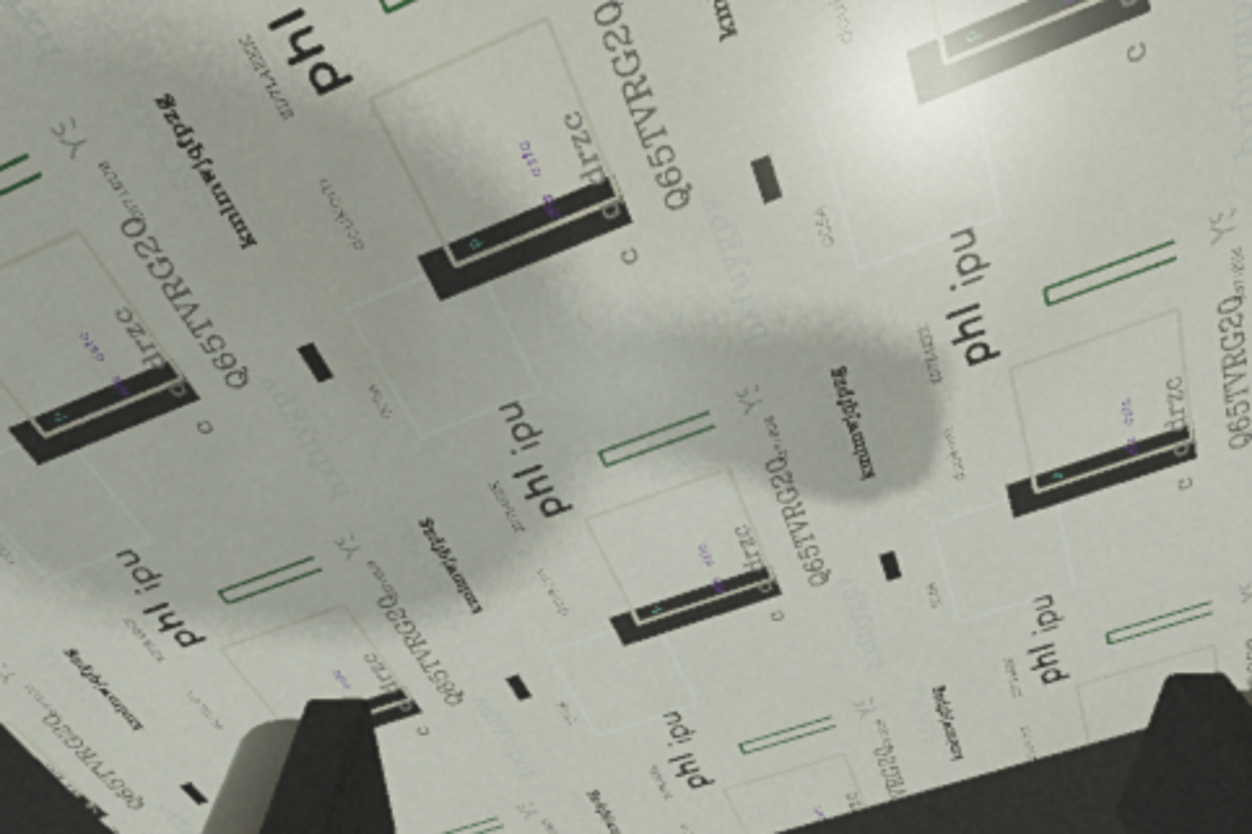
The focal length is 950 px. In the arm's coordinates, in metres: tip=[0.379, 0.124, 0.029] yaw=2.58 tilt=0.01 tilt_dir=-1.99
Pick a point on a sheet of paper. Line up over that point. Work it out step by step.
Sheet of paper: at (658, 279)
Where the gripper would land: (708, 477)
Error right in the image ≈ -0.009 m
Error up in the image ≈ 0.035 m
Image right, in the arm's axes = (cos(yaw), sin(yaw)) = (cos(2.58), sin(2.58)) = (-0.846, 0.533)
Image up, in the arm's axes = (-sin(yaw), cos(yaw)) = (-0.533, -0.846)
Move = error right · image right + error up · image up = -0.009 · (-0.846, 0.533) + 0.035 · (-0.533, -0.846) = (-0.011, -0.034) m
Goal = tip + move = (0.379, 0.124) + (-0.011, -0.034) = (0.368, 0.090) m
Distance to move = √((-0.011)² + (-0.034)²) = 0.036 m
Lined up to begin with (within 0.02 m)? 0.036 ≥ 0.02, so no
